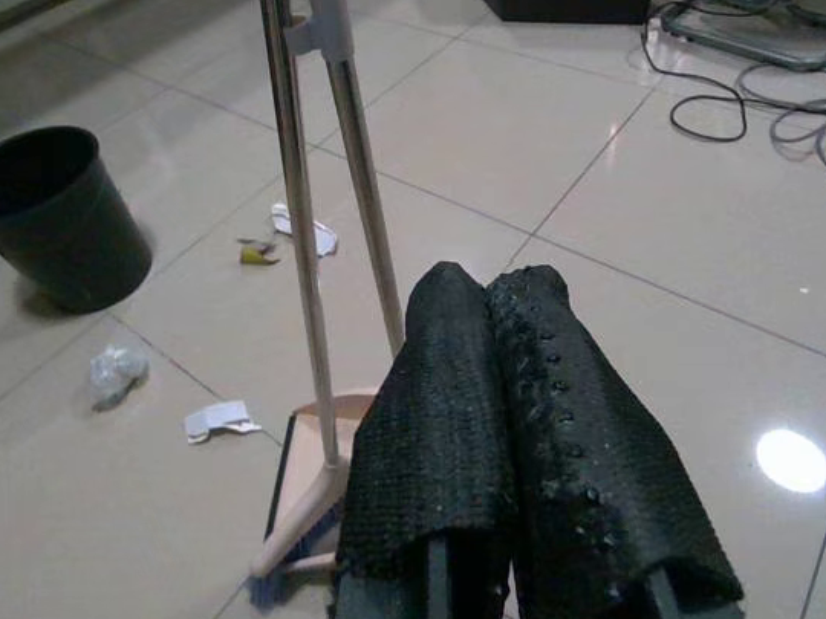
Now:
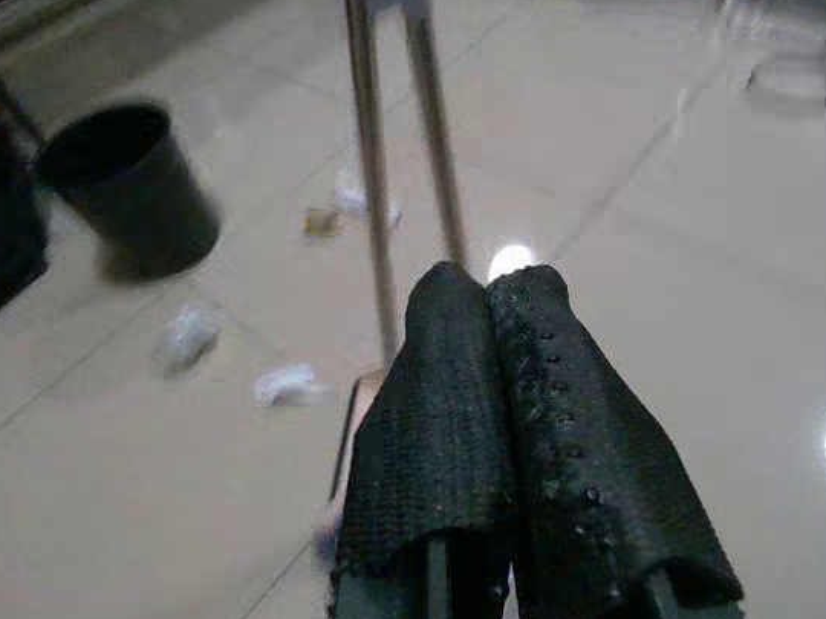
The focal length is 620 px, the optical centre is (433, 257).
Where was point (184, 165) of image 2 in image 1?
[112, 195]
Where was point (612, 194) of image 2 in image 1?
[545, 224]
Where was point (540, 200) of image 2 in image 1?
[476, 230]
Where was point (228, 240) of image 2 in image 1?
[159, 272]
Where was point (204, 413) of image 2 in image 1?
[130, 453]
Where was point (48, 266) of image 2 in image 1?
out of view
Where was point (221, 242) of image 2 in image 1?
[151, 273]
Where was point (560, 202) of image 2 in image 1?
[495, 232]
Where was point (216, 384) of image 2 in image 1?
[144, 422]
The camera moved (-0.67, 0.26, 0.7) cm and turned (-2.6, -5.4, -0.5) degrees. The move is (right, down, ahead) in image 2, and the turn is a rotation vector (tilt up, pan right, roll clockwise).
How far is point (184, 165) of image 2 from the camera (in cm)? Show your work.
In image 1: (112, 195)
Lens distortion: small
Without the rotation = (112, 195) rotated by (2.6, 5.4, 0.5) degrees = (182, 167)
Parallax in x = 182 - 184 = -2 px, too small to triangulate
Estimated depth ≈ 103.9 cm
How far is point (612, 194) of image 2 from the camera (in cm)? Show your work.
In image 1: (545, 224)
Lens distortion: small
Without the rotation = (545, 224) rotated by (2.6, 5.4, 0.5) degrees = (608, 196)
Parallax in x = 608 - 612 = -4 px, too small to triangulate
Estimated depth ≈ 104.0 cm
